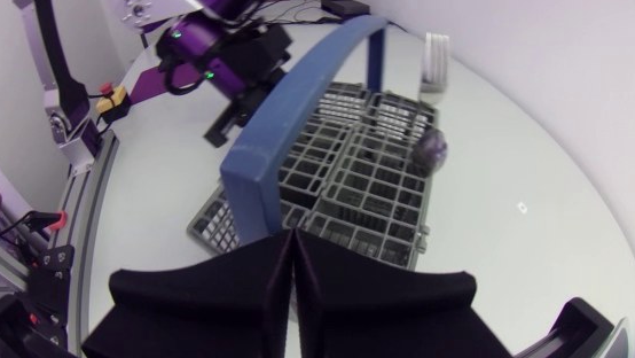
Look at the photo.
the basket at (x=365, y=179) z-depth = 188 millimeters
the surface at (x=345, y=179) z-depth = 189 millimeters
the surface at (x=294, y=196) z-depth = 185 millimeters
